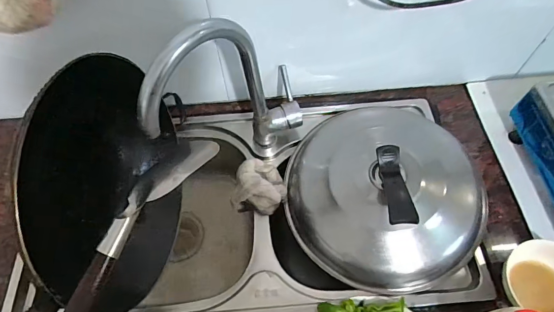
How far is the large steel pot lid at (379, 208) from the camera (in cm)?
58.8
